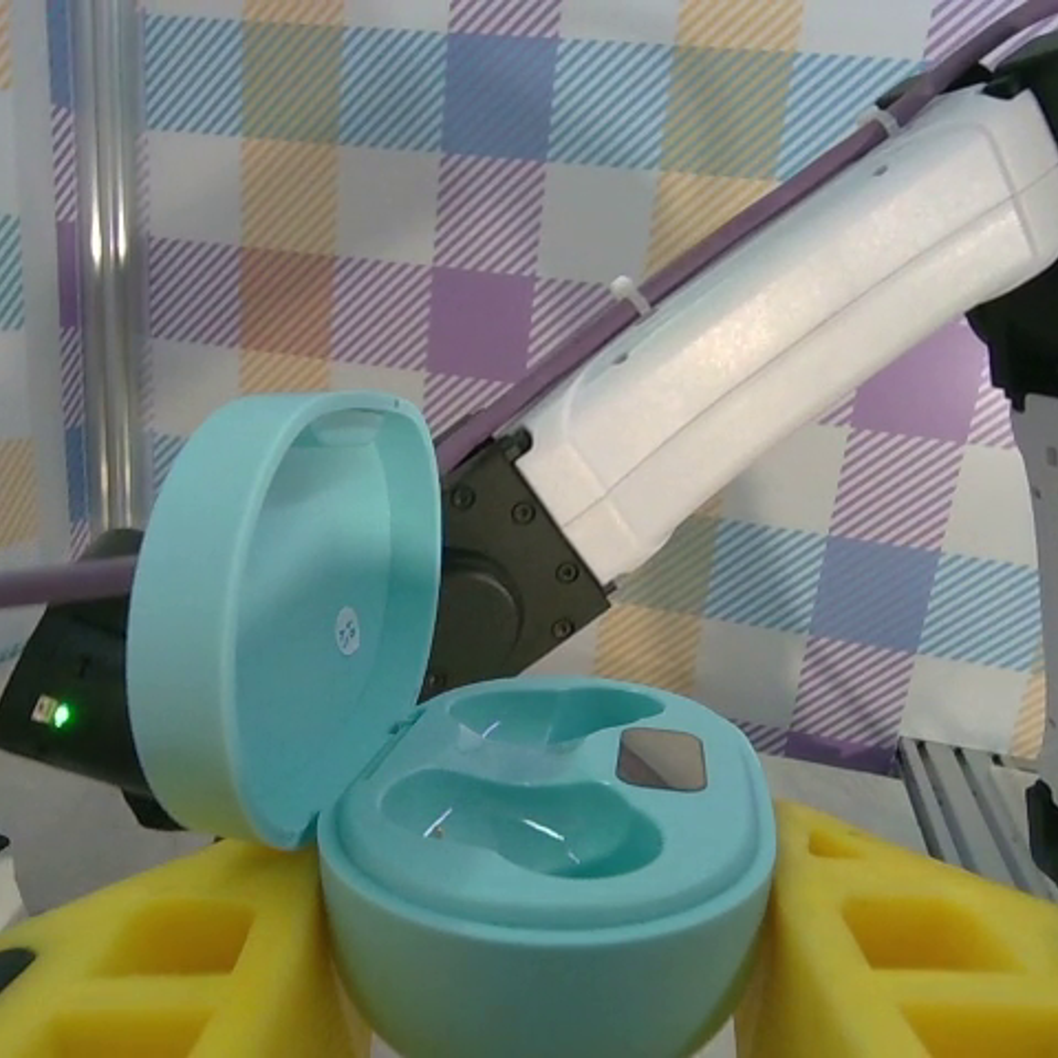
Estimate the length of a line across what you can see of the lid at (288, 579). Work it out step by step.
Actual size ≈ 3.7 cm
Edge pixels: (237, 837), (326, 393)
Size in pixels = √((326 − 237)² + (837 − 393)²) = 453 px
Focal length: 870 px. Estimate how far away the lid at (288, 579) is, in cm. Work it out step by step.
Depth = focal length × actual size ÷ size in pixels = 870 × 3.7 ÷ 453 = 7.1 cm
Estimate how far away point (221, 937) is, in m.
0.07
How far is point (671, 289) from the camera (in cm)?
25.9
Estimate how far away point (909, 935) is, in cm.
6.9
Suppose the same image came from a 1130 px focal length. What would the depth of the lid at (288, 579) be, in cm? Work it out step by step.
Depth = focal length × actual size ÷ size in pixels = 1130 × 3.7 ÷ 453 = 9.2 cm
